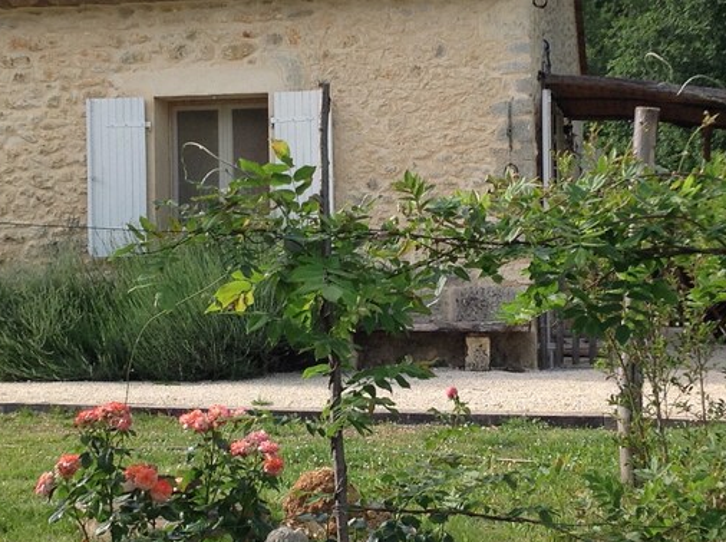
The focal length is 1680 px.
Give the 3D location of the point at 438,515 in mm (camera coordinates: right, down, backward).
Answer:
(187, 609, -4194)

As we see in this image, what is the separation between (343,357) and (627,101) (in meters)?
10.2

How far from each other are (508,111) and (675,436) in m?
5.12

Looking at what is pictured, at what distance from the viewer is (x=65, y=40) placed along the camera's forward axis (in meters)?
12.2

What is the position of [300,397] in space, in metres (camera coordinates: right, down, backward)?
(-0.35, 0.72, -9.47)

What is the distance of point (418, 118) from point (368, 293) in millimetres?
8312

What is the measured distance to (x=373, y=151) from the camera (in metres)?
11.9

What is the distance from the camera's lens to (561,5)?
14785mm

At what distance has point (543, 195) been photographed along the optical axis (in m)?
3.77

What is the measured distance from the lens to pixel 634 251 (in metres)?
3.79

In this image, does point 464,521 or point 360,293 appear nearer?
point 360,293

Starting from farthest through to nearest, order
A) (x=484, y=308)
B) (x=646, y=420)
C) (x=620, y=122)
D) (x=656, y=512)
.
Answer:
(x=620, y=122), (x=484, y=308), (x=646, y=420), (x=656, y=512)

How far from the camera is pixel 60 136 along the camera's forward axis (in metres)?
12.2

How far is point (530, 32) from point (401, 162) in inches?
50.5

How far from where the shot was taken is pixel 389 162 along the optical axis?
38.9 feet

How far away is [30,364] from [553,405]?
3787 millimetres

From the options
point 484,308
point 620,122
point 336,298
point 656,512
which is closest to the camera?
point 336,298

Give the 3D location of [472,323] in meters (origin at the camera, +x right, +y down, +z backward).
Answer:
(0.74, 0.35, -11.37)

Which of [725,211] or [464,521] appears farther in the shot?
[464,521]

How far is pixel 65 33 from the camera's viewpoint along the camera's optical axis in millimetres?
12174

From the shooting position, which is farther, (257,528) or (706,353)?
(706,353)

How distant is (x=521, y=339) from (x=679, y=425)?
16.8 feet

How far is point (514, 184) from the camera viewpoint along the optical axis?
3.84 meters
